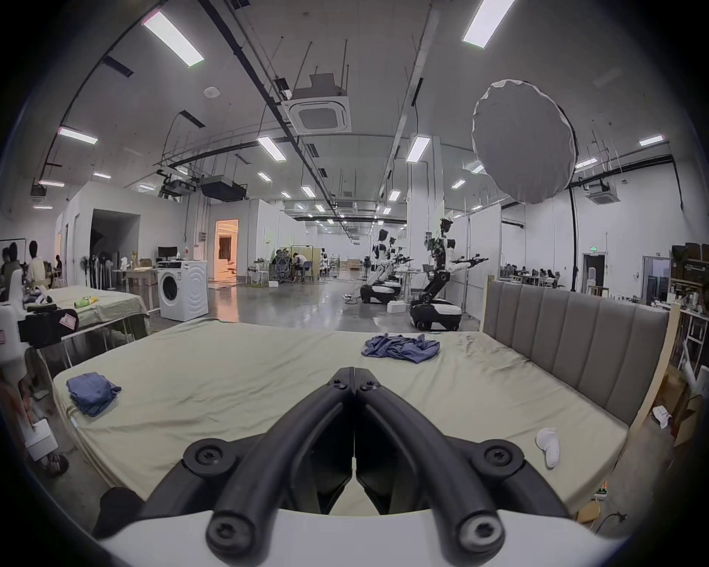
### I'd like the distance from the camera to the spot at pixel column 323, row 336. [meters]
approx. 1.121 m

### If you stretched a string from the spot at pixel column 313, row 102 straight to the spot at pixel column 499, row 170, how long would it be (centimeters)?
approx. 281.1 cm

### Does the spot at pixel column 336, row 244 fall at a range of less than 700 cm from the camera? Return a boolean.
false

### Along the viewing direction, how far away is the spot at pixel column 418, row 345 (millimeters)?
approx. 934 mm

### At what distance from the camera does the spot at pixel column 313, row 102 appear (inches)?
approx. 92.1 in

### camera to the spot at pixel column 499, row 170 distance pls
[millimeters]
approx. 1118 mm

